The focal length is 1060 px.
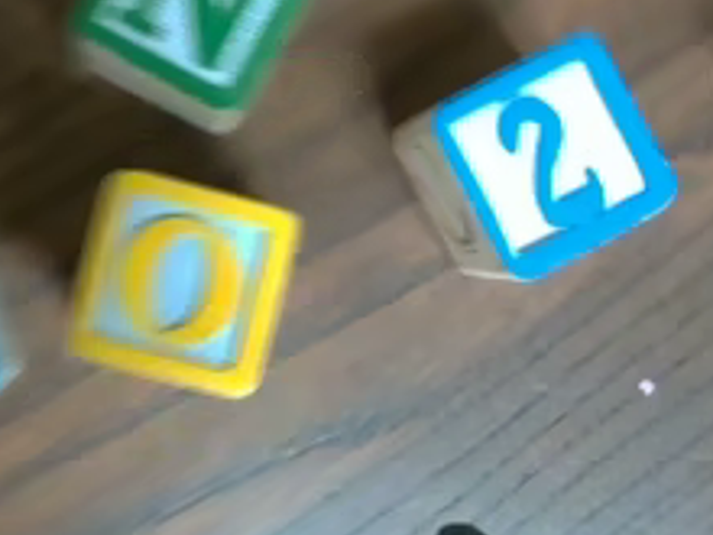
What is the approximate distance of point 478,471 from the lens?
0.20m

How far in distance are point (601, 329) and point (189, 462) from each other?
0.258ft

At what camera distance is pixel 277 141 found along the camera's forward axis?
0.632ft

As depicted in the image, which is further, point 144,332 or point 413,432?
point 413,432

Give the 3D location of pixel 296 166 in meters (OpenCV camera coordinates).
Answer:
(-0.011, -0.018, 0.193)

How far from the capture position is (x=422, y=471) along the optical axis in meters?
0.20

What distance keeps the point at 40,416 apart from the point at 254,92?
0.07 metres

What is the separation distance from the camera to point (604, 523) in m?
0.20

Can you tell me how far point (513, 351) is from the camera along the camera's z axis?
0.662ft

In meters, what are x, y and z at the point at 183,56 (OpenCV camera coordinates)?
(-0.027, -0.032, 0.159)

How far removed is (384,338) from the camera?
0.20 meters

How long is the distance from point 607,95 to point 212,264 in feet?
0.22

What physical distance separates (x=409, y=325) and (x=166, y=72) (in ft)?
0.22

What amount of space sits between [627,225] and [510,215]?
0.059 ft

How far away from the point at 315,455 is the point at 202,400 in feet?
0.07

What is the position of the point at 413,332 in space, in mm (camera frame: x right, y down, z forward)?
(9, 12, 198)

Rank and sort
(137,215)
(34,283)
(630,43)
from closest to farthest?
1. (137,215)
2. (34,283)
3. (630,43)

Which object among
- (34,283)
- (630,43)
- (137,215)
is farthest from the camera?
(630,43)

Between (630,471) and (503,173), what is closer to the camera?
(503,173)

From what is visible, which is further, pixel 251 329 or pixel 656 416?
pixel 656 416

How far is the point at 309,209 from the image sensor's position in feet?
0.64

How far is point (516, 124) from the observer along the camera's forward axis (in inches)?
6.67

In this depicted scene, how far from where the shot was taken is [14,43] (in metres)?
0.18
